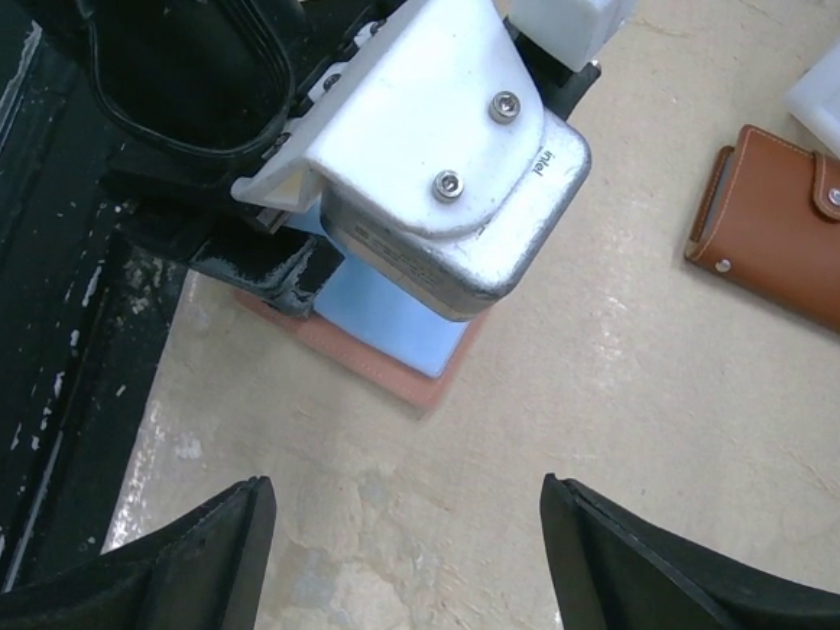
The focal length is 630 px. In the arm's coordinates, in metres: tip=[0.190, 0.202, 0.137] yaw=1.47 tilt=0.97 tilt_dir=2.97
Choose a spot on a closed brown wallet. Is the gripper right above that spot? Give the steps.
Closed brown wallet: at (806, 231)
Going straight down, the gripper lands at: (374, 505)
Gap right in the image ≈ 0.205 m
Gap up in the image ≈ 0.127 m
Image right, in the arm's axes = (cos(yaw), sin(yaw)) = (cos(1.47), sin(1.47)) = (0.101, 0.995)
Image up, in the arm's axes = (-sin(yaw), cos(yaw)) = (-0.995, 0.101)
Move = gap right × image right + gap up × image up = 0.205 × (0.101, 0.995) + 0.127 × (-0.995, 0.101) = (-0.106, 0.217) m
Target = tip + move = (0.190, 0.202) + (-0.106, 0.217) = (0.084, 0.419) m
Distance to move = √((-0.106)² + 0.217²) = 0.242 m
Lined up (within 0.02 m)? 0.242 ≥ 0.02, so no
